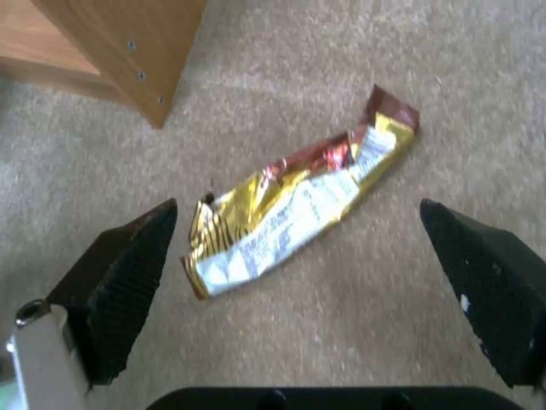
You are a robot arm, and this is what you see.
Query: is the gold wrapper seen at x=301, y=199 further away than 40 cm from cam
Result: nope
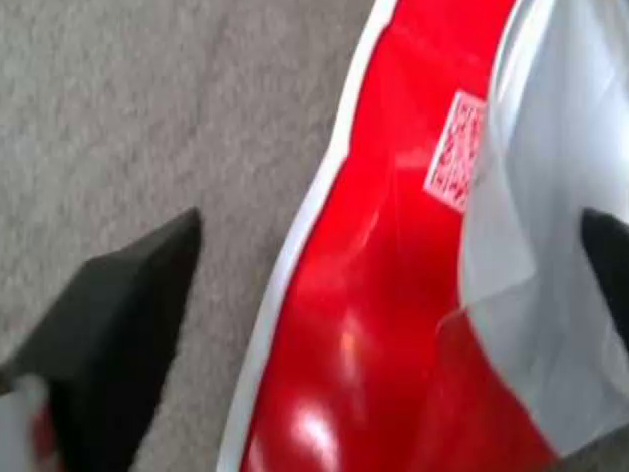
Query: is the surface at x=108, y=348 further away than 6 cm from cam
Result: yep
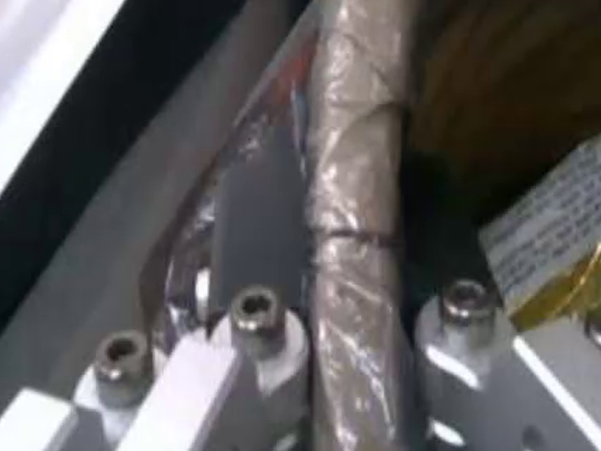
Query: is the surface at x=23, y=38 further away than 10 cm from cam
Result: yep
